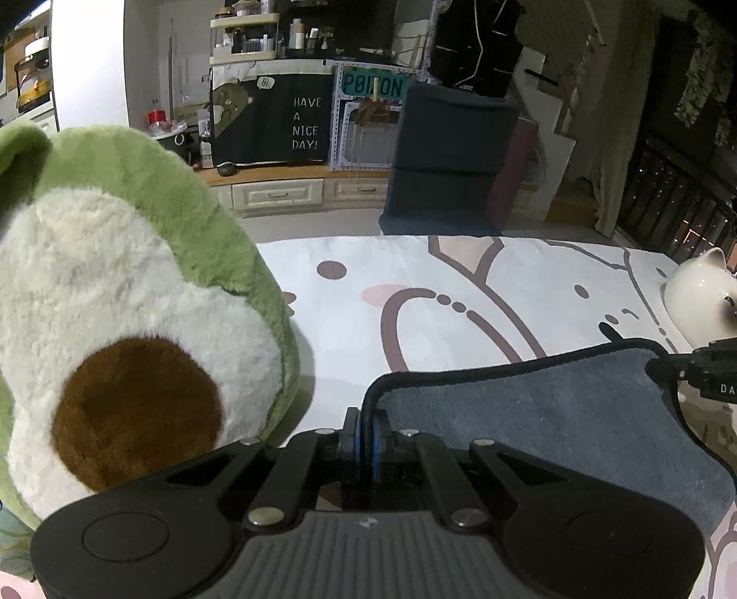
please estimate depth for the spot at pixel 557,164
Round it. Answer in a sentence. The distance between the lens and the spot at pixel 557,164 is 1.83 m.
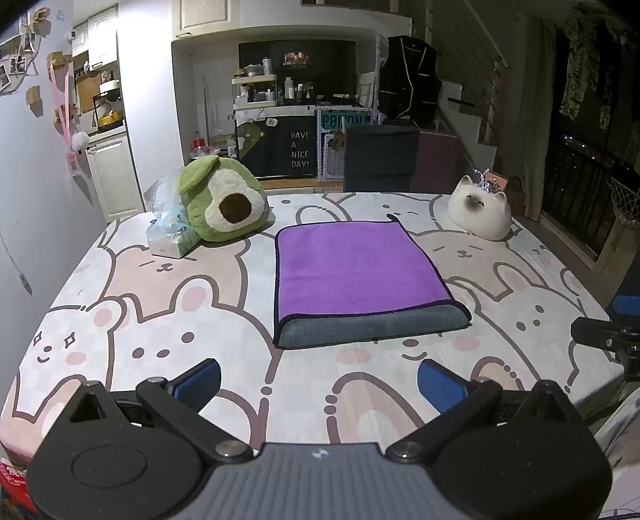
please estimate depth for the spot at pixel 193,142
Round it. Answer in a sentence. The distance between the lens and the spot at pixel 193,142 is 2.04 m.
